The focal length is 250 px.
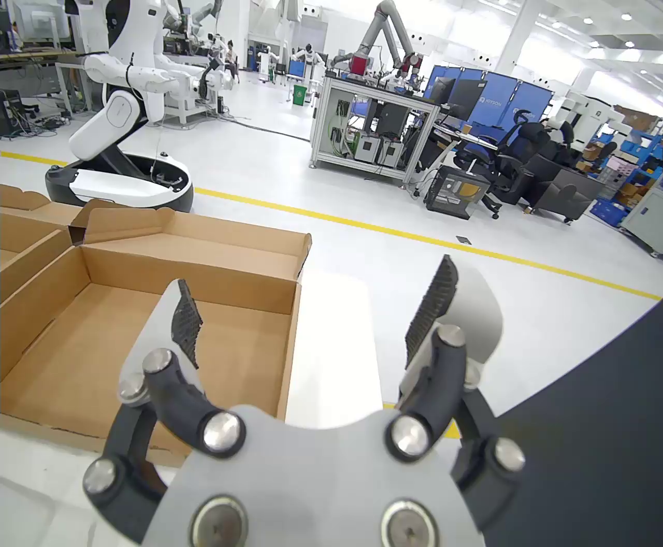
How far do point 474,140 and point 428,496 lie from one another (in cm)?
327.8

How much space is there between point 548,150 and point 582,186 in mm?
744

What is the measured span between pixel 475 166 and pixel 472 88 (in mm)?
1004

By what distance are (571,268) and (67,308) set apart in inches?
137.10

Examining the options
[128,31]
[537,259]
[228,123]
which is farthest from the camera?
[228,123]

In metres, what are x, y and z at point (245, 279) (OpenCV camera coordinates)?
(-0.105, 0.019, 0.357)

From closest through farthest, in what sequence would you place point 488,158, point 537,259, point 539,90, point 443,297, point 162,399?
point 162,399 → point 443,297 → point 537,259 → point 488,158 → point 539,90

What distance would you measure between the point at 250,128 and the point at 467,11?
18.815 feet

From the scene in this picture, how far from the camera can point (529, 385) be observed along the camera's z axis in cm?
122.9

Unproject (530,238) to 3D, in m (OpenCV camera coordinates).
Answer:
(2.380, -0.321, 2.621)

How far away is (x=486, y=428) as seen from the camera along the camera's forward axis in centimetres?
7.0

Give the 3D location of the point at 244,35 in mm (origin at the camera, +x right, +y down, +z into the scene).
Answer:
(-1459, -4677, 4770)

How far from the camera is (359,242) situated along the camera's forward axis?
190.5 cm

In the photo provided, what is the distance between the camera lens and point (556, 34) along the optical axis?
4.63 metres

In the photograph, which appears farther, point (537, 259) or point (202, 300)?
point (537, 259)

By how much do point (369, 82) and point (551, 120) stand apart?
2409 millimetres

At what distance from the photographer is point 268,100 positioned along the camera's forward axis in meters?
4.87

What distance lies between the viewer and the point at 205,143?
113.67 inches

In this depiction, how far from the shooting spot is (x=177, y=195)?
142.1 centimetres

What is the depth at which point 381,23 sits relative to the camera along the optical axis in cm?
240.9

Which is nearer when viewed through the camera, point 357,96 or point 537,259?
point 537,259

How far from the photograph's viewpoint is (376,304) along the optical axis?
1.44 metres
